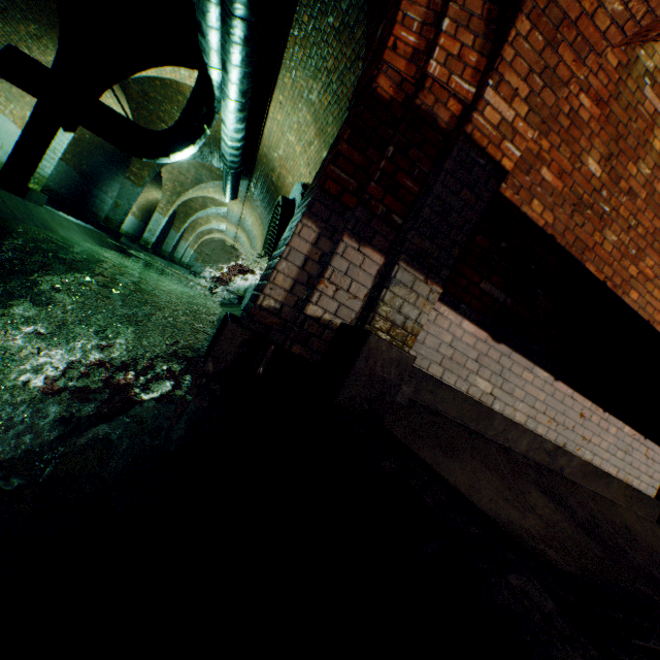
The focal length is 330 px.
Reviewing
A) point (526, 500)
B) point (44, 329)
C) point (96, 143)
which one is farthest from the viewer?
point (96, 143)

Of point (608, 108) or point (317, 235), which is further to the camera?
point (608, 108)

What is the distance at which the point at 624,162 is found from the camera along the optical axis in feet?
10.1

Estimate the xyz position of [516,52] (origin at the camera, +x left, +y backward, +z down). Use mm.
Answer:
(-1281, -2271, -1913)

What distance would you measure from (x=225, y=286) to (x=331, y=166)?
116ft

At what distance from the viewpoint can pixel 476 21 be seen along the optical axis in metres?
2.31

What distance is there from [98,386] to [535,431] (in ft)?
11.6

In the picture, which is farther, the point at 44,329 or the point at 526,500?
the point at 526,500

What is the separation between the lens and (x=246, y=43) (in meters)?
4.67

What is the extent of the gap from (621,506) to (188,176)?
55.7 ft

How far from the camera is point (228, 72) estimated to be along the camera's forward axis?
5422 millimetres

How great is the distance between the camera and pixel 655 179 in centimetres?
323

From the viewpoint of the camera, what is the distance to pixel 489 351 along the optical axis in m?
2.88

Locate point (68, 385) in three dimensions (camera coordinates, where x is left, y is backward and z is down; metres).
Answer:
(1.03, -1.30, 0.22)

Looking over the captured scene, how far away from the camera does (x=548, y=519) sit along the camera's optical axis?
2236 mm

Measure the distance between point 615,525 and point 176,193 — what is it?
57.2 ft

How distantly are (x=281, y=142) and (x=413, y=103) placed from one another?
720 centimetres

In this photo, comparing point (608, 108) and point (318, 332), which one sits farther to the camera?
point (608, 108)

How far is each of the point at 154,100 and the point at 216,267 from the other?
26.5 m

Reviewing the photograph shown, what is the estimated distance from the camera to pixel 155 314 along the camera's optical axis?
3709 millimetres

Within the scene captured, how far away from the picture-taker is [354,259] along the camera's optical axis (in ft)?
7.50

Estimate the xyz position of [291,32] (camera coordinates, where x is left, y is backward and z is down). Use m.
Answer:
(0.62, -5.27, -4.75)

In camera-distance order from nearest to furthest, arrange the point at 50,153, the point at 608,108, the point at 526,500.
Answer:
the point at 526,500 → the point at 608,108 → the point at 50,153
